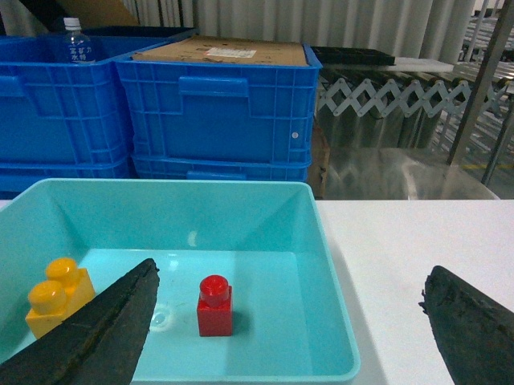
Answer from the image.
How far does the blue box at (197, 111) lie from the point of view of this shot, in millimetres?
roughly 517 mm
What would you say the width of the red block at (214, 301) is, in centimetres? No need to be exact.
roughly 3 cm
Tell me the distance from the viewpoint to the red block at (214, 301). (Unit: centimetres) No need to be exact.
roughly 29 cm
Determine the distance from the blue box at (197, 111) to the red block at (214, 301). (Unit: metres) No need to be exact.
roughly 0.33 m
